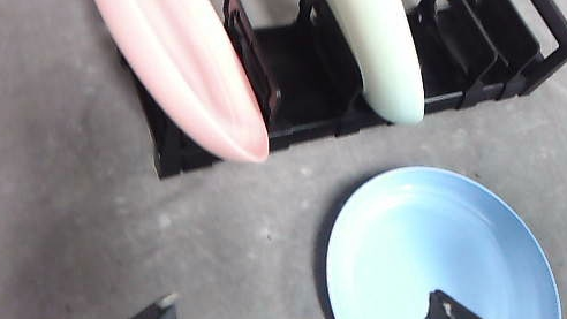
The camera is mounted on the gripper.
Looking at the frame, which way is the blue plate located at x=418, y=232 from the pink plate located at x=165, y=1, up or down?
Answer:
down
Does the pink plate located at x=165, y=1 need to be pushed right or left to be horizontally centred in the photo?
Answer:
right
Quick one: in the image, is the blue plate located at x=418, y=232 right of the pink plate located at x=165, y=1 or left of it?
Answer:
right
